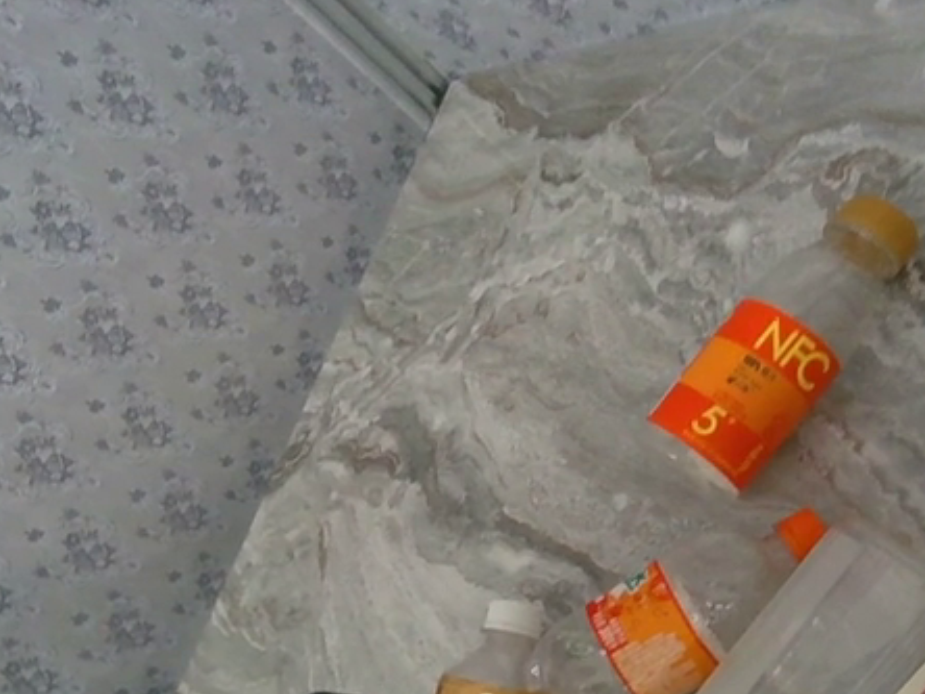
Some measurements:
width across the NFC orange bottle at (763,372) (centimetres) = 5.5
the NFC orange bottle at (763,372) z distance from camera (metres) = 0.368
